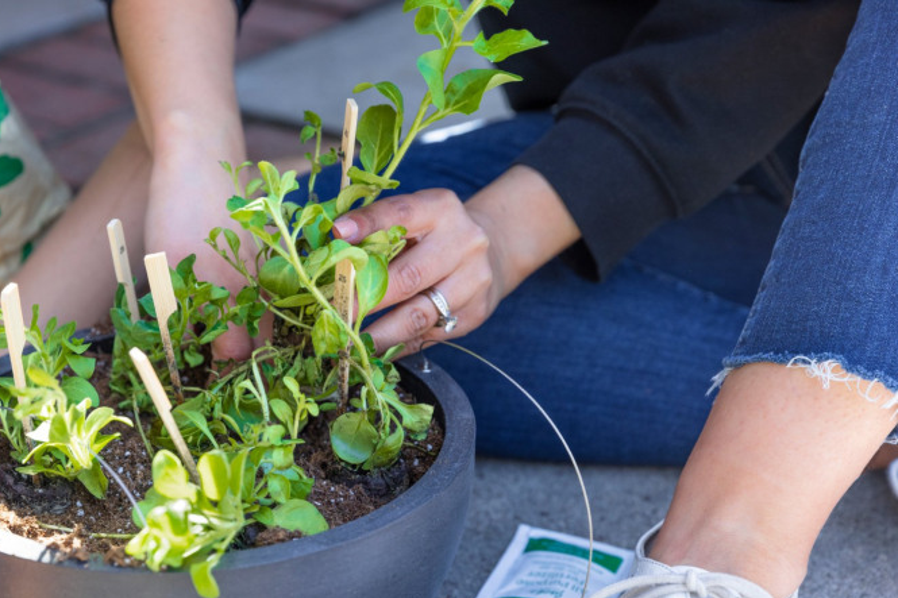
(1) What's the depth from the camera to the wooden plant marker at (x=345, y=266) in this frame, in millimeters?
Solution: about 786 mm
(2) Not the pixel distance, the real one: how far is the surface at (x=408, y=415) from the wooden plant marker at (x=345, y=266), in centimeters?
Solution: about 9.2 cm
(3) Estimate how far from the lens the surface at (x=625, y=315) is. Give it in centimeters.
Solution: about 115.3 cm
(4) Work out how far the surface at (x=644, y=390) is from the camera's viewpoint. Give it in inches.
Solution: about 44.5 in
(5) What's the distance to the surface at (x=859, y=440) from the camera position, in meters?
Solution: about 0.808 m
